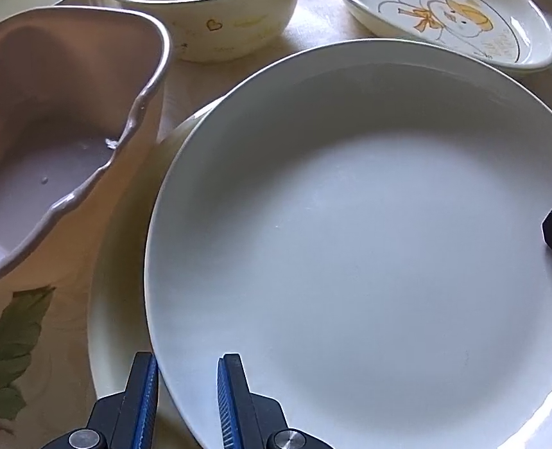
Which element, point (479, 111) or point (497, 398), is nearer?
point (497, 398)

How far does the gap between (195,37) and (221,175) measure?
96mm

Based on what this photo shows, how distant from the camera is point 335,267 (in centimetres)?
15.3

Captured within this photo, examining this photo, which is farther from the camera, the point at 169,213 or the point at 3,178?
the point at 3,178

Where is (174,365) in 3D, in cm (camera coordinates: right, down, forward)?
(-3.0, 4.3, 11.0)

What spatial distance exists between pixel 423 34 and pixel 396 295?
200mm

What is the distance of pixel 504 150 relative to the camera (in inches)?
6.41

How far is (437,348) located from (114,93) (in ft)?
0.640

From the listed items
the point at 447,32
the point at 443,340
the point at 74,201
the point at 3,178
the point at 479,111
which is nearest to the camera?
the point at 74,201

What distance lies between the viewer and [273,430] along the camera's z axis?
8.0 centimetres

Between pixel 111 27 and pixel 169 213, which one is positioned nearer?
pixel 169 213

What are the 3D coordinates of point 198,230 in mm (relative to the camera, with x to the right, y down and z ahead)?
(-28, 2, 139)

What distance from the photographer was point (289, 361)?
0.133 meters

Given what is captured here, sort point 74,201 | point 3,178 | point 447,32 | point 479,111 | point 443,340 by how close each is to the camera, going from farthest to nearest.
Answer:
point 447,32 → point 3,178 → point 479,111 → point 443,340 → point 74,201

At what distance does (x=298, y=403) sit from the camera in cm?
12.5

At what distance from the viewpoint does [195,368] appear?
0.115 meters

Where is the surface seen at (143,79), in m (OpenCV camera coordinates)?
(-0.061, -0.071, 0.174)

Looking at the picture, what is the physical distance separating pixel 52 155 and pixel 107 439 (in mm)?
182

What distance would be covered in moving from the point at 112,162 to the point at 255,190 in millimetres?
58

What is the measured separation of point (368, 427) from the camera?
0.397 feet

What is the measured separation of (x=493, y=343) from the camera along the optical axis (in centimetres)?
13.0

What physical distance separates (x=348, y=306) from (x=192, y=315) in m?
0.059

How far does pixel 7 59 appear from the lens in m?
0.182
